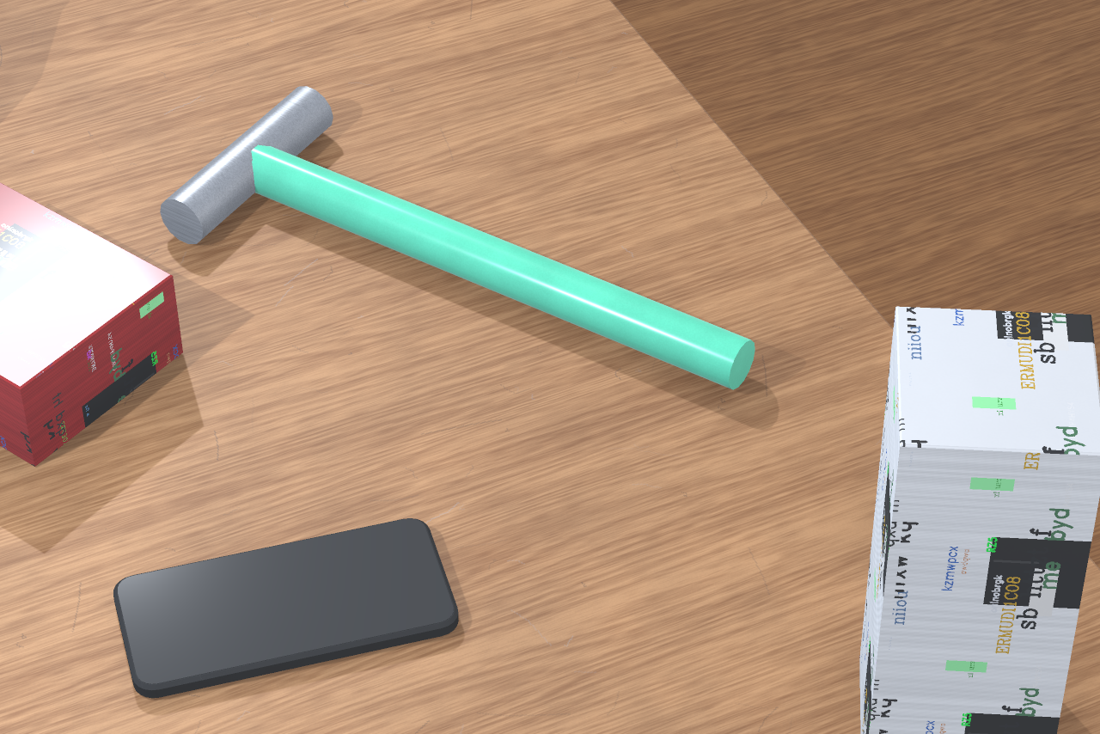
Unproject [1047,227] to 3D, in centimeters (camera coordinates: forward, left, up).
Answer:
(276.8, -50.6, 14.2)

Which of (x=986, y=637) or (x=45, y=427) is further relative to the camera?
(x=45, y=427)

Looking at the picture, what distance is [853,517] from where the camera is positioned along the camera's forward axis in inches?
47.80

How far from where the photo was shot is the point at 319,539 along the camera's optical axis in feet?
3.923

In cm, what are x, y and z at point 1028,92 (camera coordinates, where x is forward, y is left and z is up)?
(293.7, -51.6, 29.6)

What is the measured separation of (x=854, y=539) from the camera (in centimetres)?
120.4

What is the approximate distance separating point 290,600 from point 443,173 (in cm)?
31.1

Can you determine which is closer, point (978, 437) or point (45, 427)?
point (978, 437)

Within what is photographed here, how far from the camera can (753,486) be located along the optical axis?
1.230 meters

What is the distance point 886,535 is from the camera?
3.326ft

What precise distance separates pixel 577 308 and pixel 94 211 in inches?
10.40

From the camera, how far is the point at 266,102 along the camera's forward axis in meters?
1.446

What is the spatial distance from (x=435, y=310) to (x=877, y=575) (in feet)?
1.117

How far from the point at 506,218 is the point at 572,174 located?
0.049 metres

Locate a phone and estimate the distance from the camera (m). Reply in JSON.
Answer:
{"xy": [284, 607], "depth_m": 1.166}

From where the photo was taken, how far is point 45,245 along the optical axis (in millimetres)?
1282

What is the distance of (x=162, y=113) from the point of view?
1.440 meters

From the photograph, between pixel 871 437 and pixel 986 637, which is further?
pixel 871 437
